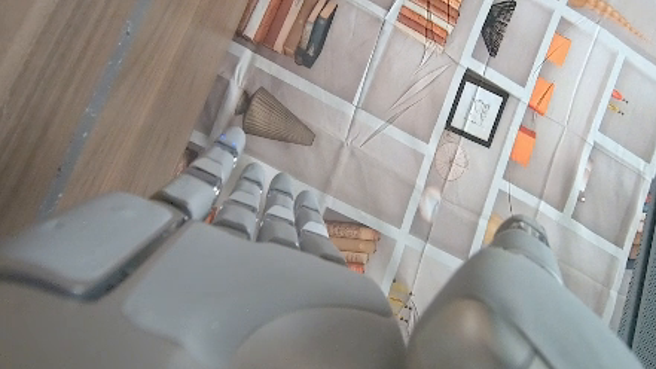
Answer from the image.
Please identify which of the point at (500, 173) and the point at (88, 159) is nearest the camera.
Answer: point at (88, 159)
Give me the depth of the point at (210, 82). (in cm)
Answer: 49.5
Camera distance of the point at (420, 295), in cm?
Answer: 59.3
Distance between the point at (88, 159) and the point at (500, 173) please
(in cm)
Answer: 62.4
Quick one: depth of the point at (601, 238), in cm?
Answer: 65.5
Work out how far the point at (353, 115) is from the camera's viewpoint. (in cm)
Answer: 57.0
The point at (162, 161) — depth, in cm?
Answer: 42.8
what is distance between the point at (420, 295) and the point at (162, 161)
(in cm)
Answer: 46.1
